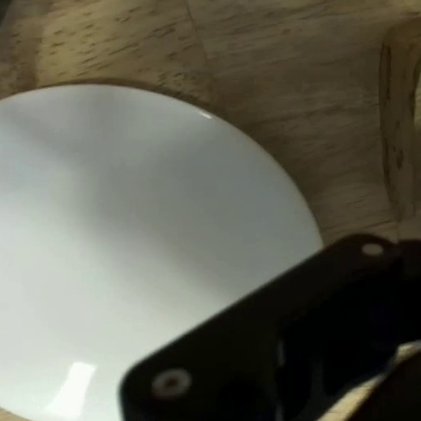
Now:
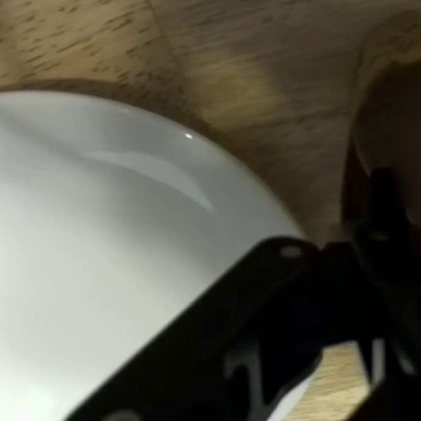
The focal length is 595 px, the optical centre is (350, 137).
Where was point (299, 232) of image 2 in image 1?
[306, 208]
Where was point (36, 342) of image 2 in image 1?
[68, 311]
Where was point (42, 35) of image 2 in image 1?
[98, 40]
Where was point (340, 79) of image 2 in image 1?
[342, 81]
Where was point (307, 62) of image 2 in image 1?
[317, 66]
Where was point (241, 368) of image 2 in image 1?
on the gripper
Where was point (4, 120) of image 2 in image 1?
[67, 109]
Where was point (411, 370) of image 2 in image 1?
on the gripper
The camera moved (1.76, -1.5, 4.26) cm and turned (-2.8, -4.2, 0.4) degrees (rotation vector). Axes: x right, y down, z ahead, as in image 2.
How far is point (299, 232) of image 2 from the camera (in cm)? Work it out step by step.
Match in image 1: (306, 208)
Lens distortion: small
With the camera's turn undone = (306, 208) rotated by (2.8, 4.2, -0.4) degrees = (350, 179)
Disparity in y = 179 - 232 = -53 px
Pixels from centre = 179 - 137 = 42 px
Depth = (focal length · move down - pixels from centre · move ahead) / disparity = (595 · (-1.5) - 42 · 4.26) / (-53) = (-892.5 - 178.92) / (-53) = -1071.42 / (-53) = 20.2 cm
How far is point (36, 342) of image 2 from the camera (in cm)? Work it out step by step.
Match in image 1: (68, 311)
Lens distortion: small
With the camera's turn undone = (68, 311) rotated by (2.8, 4.2, -0.4) degrees = (124, 277)
Disparity in x = 124 - 36 = 88 px
Pixels from centre = 124 - 350 = -226 px
Depth = (focal length · move right - pixels from centre · move ahead) / disparity = (595 · 1.76 - (-226) · 4.26) / 88 = (1047.2 - (-962.76)) / 88 = 2009.96 / 88 = 22.8 cm
